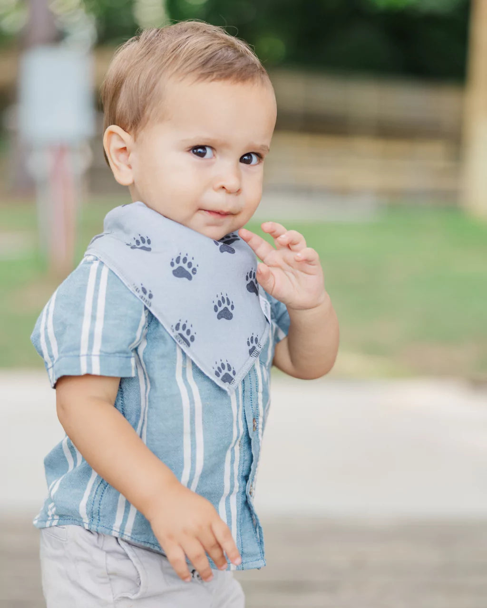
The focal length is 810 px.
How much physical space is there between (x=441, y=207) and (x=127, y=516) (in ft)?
39.1

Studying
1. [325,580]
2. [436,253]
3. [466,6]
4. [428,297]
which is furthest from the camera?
[466,6]

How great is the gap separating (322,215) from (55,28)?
14.2 feet

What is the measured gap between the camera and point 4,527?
2.59 m

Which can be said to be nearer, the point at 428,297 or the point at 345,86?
the point at 428,297

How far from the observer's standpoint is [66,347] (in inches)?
47.1

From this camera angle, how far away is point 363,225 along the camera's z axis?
1032cm

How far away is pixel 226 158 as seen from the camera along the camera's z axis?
1.27 m

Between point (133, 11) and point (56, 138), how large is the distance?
13.3m

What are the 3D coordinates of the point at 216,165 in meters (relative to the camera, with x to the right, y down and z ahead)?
(-0.04, -0.22, 1.27)

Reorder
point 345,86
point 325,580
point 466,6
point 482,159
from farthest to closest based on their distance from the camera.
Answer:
1. point 466,6
2. point 345,86
3. point 482,159
4. point 325,580

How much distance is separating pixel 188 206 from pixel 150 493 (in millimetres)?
451

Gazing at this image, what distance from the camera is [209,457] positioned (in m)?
1.30

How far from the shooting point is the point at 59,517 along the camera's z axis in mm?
1341

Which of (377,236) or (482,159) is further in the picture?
(482,159)

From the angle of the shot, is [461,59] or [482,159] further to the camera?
[461,59]

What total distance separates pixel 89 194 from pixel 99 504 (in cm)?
1232

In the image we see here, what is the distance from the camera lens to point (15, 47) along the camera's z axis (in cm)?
1684

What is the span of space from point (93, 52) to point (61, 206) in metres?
8.32

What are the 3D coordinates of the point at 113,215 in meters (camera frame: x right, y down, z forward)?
(-0.21, -0.15, 1.34)

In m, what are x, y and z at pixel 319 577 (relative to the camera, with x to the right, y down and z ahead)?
(0.22, 0.79, 2.35)

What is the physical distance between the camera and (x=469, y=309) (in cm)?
681

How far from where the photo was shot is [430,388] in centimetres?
445
